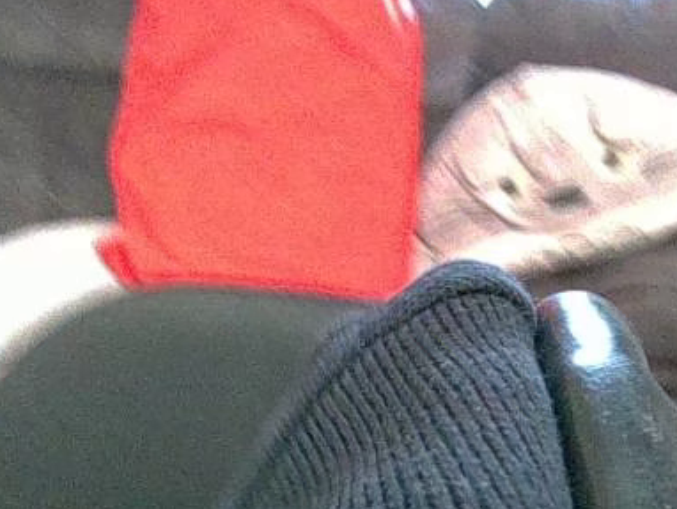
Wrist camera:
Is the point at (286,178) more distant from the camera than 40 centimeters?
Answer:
yep
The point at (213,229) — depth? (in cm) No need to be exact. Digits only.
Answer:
84
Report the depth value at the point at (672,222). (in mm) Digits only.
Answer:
830
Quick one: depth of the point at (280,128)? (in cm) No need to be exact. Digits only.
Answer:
89
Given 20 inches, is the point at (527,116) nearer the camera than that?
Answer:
nope
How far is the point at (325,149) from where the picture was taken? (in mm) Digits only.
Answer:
885
